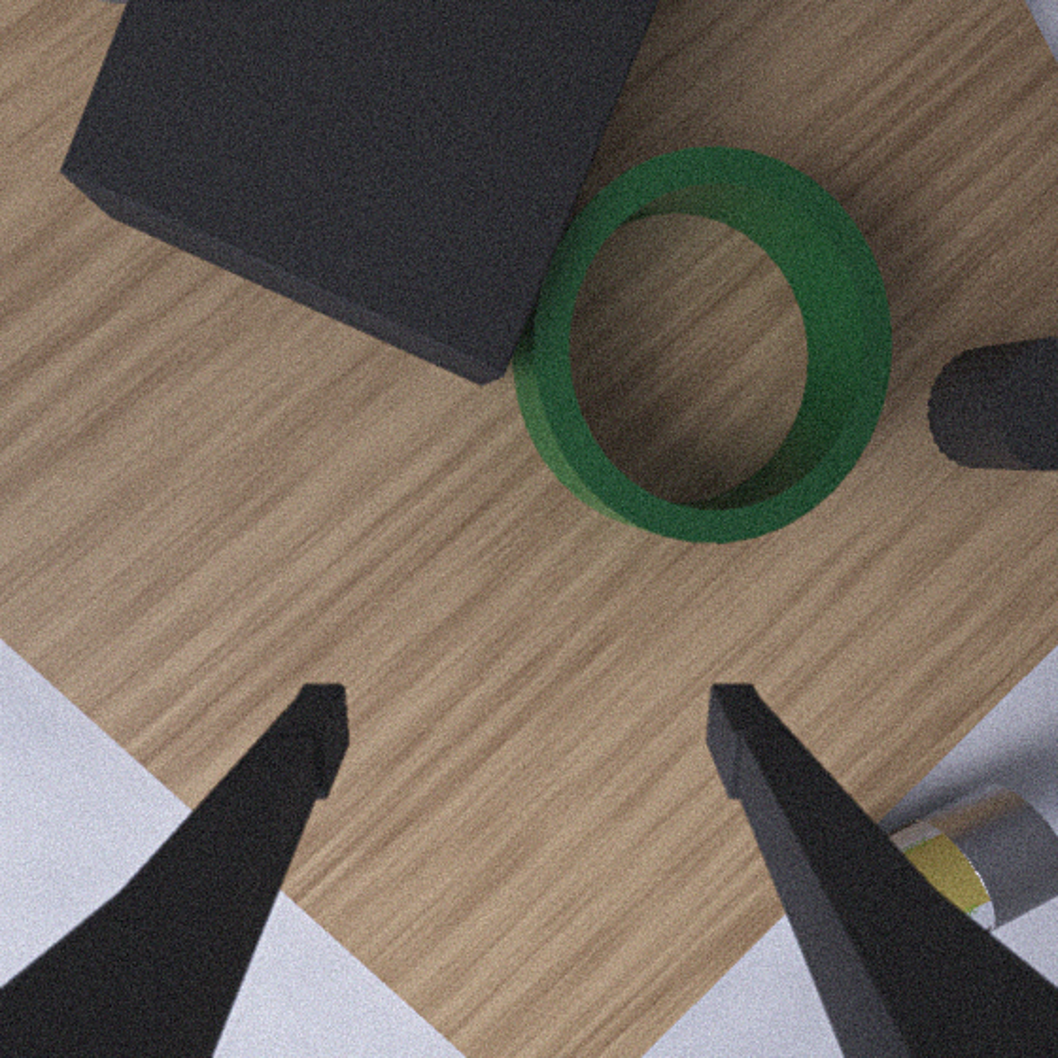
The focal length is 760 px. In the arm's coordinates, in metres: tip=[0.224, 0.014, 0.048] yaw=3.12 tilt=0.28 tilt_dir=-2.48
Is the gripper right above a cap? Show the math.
Cap: at (998, 407)
Where the gripper would land: (468, 619)
Offset right in the image ≈ 0.136 m
Offset up in the image ≈ 0.055 m
Image right, in the arm's axes = (cos(yaw), sin(yaw)) = (cos(3.12), sin(3.12)) = (-1.000, 0.022)
Image up, in the arm's axes = (-sin(yaw), cos(yaw)) = (-0.022, -1.000)
Move = offset right * image right + offset up * image up = 0.136 * (-1.000, 0.022) + 0.055 * (-0.022, -1.000) = (-0.137, -0.052) m
Goal = tip + move = (0.224, 0.014) + (-0.137, -0.052) = (0.087, -0.038) m
Distance to move = sqrt((-0.137)^2 + (-0.052)^2) = 0.147 m
Lined up (within 0.02 m)? 0.147 >= 0.02, so no
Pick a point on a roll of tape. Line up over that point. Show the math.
Roll of tape: at (828, 314)
Where the gripper would land: (468, 619)
Offset right in the image ≈ 0.093 m
Offset up in the image ≈ 0.079 m
Image right, in the arm's axes = (cos(yaw), sin(yaw)) = (cos(3.12), sin(3.12)) = (-1.000, 0.022)
Image up, in the arm's axes = (-sin(yaw), cos(yaw)) = (-0.022, -1.000)
Move = offset right * image right + offset up * image up = 0.093 * (-1.000, 0.022) + 0.079 * (-0.022, -1.000) = (-0.095, -0.077) m
Goal = tip + move = (0.224, 0.014) + (-0.095, -0.077) = (0.129, -0.063) m
Distance to move = sqrt((-0.095)^2 + (-0.077)^2) = 0.122 m
Lined up to begin with (within 0.02 m)? 0.122 >= 0.02, so no
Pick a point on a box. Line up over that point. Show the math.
Box: at (363, 152)
Where the gripper would land: (468, 619)
Offset right in the image ≈ -0.025 m
Offset up in the image ≈ 0.102 m
Image right, in the arm's axes = (cos(yaw), sin(yaw)) = (cos(3.12), sin(3.12)) = (-1.000, 0.022)
Image up, in the arm's axes = (-sin(yaw), cos(yaw)) = (-0.022, -1.000)
Move = offset right * image right + offset up * image up = -0.025 * (-1.000, 0.022) + 0.102 * (-0.022, -1.000) = (0.023, -0.103) m
Goal = tip + move = (0.224, 0.014) + (0.023, -0.103) = (0.247, -0.089) m
Distance to move = sqrt(0.023^2 + (-0.103)^2) = 0.106 m
Lined up to begin with (within 0.02 m)? 0.106 >= 0.02, so no
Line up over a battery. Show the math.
Battery: at (985, 854)
Where the gripper would land: (468, 619)
Offset right in the image ≈ 0.139 m
Offset up in the image ≈ -0.067 m
Image right, in the arm's axes = (cos(yaw), sin(yaw)) = (cos(3.12), sin(3.12)) = (-1.000, 0.022)
Image up, in the arm's axes = (-sin(yaw), cos(yaw)) = (-0.022, -1.000)
Move = offset right * image right + offset up * image up = 0.139 * (-1.000, 0.022) + (-0.067) * (-0.022, -1.000) = (-0.138, 0.070) m
Goal = tip + move = (0.224, 0.014) + (-0.138, 0.070) = (0.086, 0.084) m
Distance to move = sqrt((-0.138)^2 + 0.070^2) = 0.155 m
Lined up to begin with (within 0.02 m)? 0.155 >= 0.02, so no
